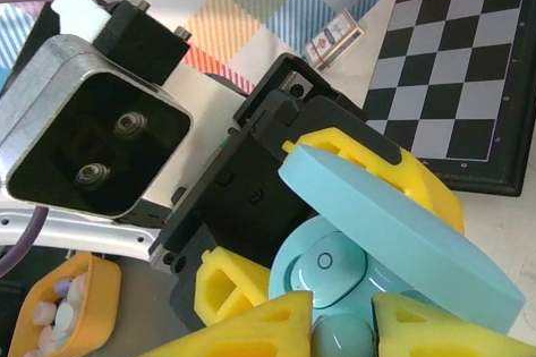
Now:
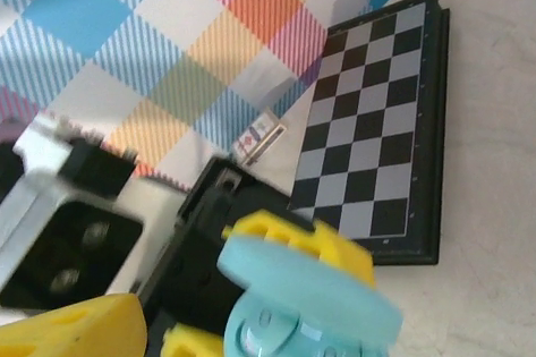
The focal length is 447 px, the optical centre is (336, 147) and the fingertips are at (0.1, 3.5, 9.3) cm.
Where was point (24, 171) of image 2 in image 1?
[54, 35]
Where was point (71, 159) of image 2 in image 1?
[111, 24]
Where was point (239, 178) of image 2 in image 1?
[310, 85]
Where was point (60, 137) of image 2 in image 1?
out of view
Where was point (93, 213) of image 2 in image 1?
[131, 94]
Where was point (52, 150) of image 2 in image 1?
[91, 11]
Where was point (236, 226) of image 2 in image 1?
[300, 140]
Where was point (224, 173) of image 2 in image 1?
[293, 77]
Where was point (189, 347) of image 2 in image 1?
[229, 274]
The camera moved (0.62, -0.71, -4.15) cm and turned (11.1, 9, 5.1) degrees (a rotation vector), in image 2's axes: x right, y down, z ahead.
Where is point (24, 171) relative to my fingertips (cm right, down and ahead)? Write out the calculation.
Match in image 1: (54, 35)
Lens distortion: small
Corrected for the turn = (54, 35) rotated by (-11.1, -9, -5.1) degrees = (-53, 147)
Parallax in x = -53 - 24 = -77 px
Pixels from centre = -53 - 336 = -389 px
Depth = (focal length × move right - pixels from centre × move ahead) / parallax = (447 × 0.62 - (-389) × (-4.15)) / (-77) = (277.14 - 1614.35) / (-77) = -1337.21 / (-77) = 17.4 cm
Right of the camera ≈ -12.4 cm
Down from the camera ≈ 0.9 cm
Offset = (right, down, depth) - fingertips = (-12.4, 0.9, 17.4) - (0.1, 3.5, 9.3) = (-12.5, -2.6, 8.1) cm
Would closing now pinch that exact spot? no
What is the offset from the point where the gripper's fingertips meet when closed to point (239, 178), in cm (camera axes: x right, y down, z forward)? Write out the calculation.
Match in image 1: (310, 85)
Lens distortion: small
Corrected for the turn = (310, 85) rotated by (-11.1, -9, -5.1) degrees = (237, 177)
Parallax in x = 237 - 239 = -2 px, too small to triangulate
Depth by eye ≈ 21.0 cm
Right of the camera = (x - centre x) × depth / focal length = (239 - 336) × 21.0 / 447 = -4.6 cm
Down from the camera = (y - centre y) × depth / focal length = (178 - 147) × 21.0 / 447 = 1.5 cm
Offset = (right, down, depth) - fingertips = (-4.6, 1.5, 21.0) - (0.1, 3.5, 9.3) = (-4.7, -2.0, 11.7) cm
Would closing now pinch that exact spot? no
